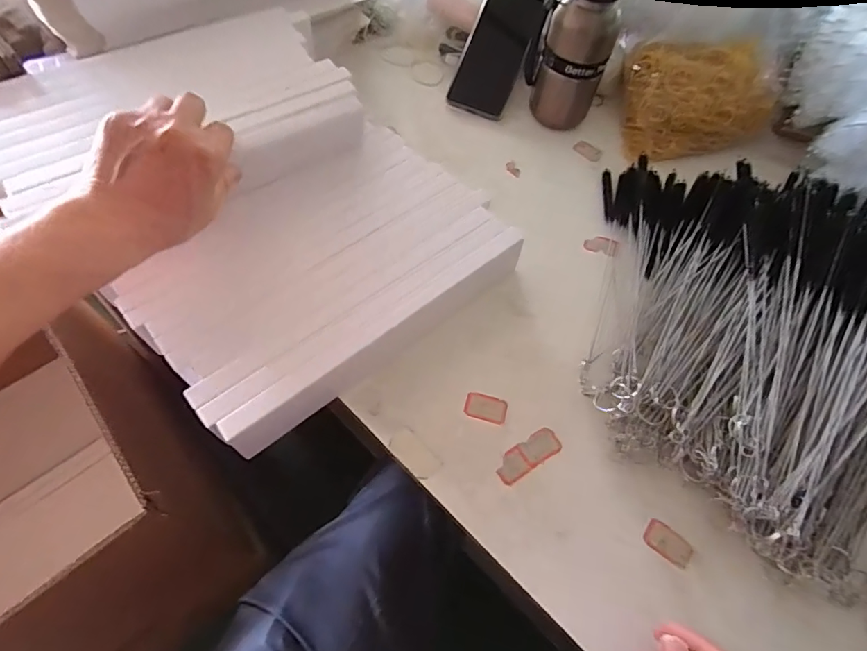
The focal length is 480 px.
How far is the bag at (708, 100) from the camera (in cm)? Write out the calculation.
Edge pixels: (622, 100), (777, 100)
True size ≈ 19.0 cm
Size in pixels = 777 − 622 = 155 px
Depth = focal length × true size / size in pixels = 480 × 19.0 / 155 = 58.8 cm
